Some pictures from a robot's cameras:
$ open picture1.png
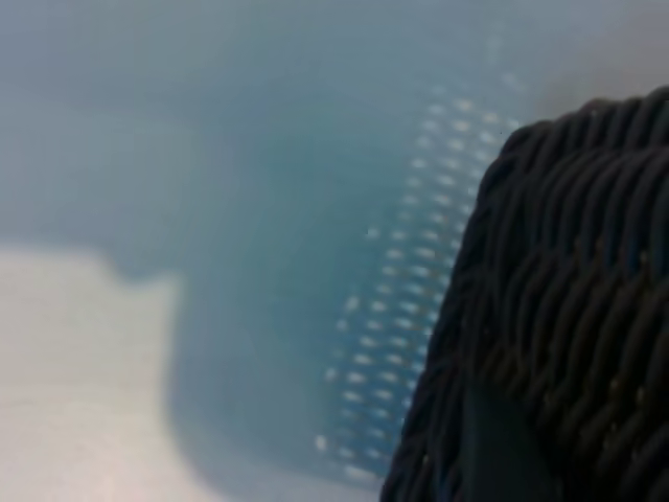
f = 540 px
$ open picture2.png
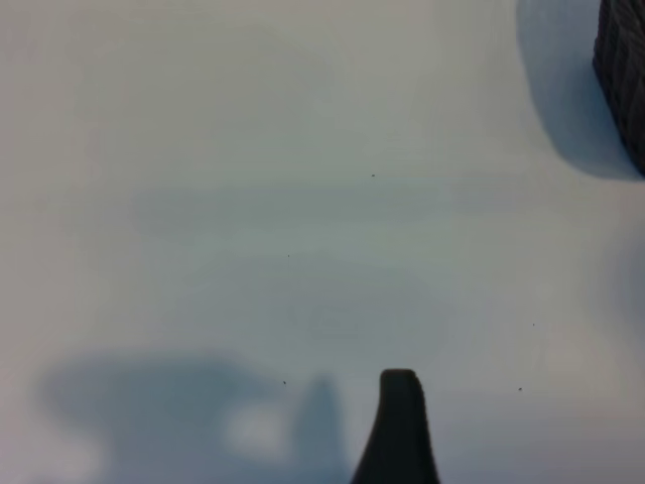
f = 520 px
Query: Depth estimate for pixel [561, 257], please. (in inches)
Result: About 11.8 in.
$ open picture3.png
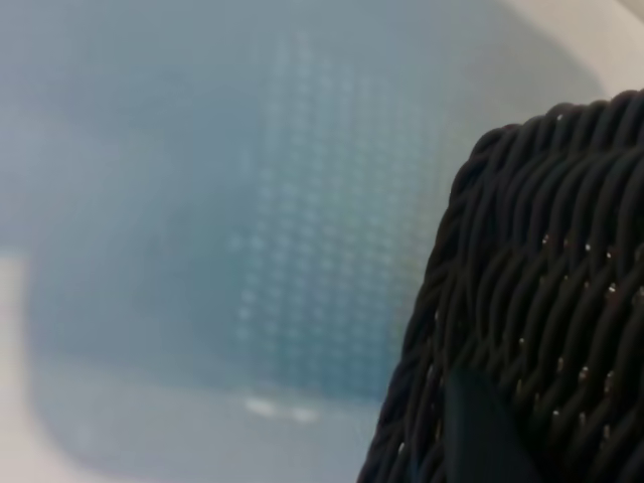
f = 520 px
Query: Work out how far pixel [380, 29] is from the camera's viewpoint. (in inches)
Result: It's roughly 8.9 in from the lens.
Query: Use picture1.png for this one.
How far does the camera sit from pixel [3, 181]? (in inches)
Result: Depth: 4.9 in.
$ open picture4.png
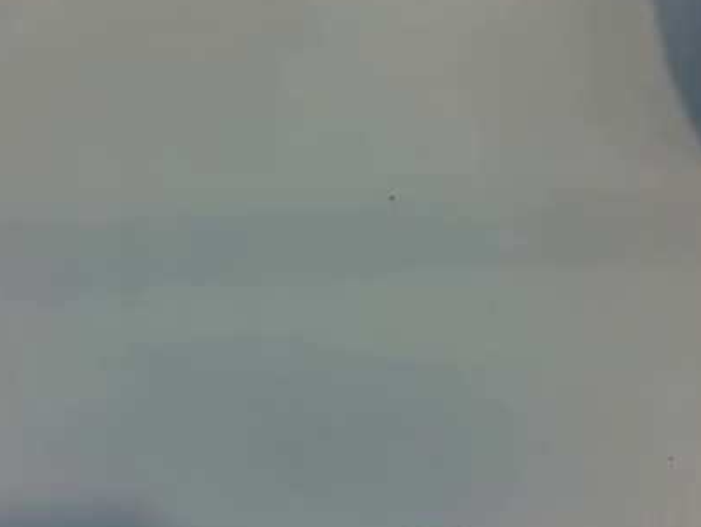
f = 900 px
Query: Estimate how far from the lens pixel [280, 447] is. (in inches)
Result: Around 10.8 in.
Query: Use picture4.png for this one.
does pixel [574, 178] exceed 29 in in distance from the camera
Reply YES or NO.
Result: NO
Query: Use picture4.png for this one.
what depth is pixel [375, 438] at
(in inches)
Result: The camera is 10.9 in from pixel [375, 438].
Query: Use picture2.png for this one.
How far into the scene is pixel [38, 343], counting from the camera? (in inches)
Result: Around 10.5 in.
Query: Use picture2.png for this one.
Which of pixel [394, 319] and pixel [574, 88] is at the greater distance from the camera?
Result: Pixel [574, 88].
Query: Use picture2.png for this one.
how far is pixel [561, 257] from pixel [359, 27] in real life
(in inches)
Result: About 8.5 in apart.
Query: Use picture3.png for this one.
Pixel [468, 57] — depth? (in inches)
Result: 10.3 in from the camera.
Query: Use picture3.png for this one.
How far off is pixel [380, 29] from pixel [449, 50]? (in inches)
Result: ~1.8 in
